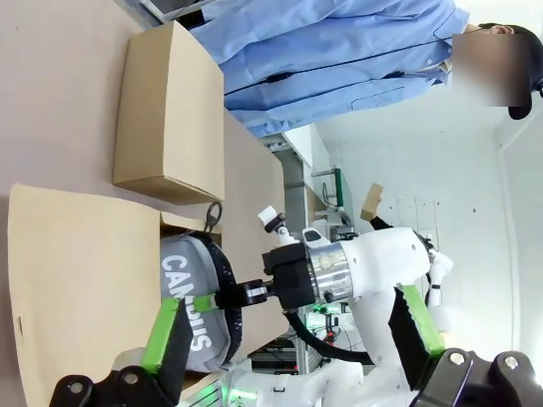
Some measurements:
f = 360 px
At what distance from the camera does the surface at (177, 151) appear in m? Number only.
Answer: 0.46
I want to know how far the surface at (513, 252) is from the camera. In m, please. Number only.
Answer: 3.29
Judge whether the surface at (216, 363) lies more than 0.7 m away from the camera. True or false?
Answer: False.
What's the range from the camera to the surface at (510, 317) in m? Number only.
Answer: 3.18
